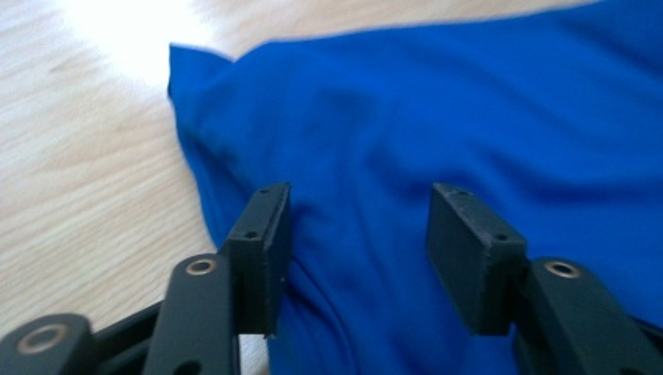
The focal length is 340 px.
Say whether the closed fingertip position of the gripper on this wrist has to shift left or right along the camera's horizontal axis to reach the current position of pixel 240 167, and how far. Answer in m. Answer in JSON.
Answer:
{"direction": "left", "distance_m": 0.041}

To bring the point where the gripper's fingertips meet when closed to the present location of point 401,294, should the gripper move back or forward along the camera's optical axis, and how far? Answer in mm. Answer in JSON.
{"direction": "back", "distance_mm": 20}

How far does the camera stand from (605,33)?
0.167 metres

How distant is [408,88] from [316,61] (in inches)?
1.71

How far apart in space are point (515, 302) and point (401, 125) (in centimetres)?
7.9

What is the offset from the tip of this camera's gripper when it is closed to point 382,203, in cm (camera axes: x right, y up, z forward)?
(0.6, 0.1, -0.4)

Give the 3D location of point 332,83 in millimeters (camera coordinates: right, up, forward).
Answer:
(1, 43, 142)

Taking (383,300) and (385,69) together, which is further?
(385,69)

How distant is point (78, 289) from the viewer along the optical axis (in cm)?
11.0

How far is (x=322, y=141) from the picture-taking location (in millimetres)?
125

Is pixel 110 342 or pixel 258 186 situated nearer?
pixel 110 342

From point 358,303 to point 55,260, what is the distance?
0.105 meters

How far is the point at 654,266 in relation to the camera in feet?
0.316

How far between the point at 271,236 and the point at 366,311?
0.037 m

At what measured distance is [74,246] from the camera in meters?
0.117

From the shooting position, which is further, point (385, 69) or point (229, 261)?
point (385, 69)

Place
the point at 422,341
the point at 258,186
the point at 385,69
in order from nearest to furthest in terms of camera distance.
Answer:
1. the point at 422,341
2. the point at 258,186
3. the point at 385,69

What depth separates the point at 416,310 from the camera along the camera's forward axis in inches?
3.56

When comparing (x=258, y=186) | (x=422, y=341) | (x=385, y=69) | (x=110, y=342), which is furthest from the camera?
(x=385, y=69)

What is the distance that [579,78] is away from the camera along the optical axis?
153 millimetres

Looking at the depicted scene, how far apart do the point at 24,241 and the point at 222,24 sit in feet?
0.432

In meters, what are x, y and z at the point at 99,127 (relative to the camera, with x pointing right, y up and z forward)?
(-0.098, 0.026, 0.143)

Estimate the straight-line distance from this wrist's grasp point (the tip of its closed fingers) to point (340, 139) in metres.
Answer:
0.029

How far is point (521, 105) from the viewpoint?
0.141 metres

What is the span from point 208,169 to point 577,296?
0.348 ft

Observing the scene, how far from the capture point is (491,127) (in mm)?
133

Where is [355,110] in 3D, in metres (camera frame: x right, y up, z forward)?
(0.010, 0.030, 0.134)
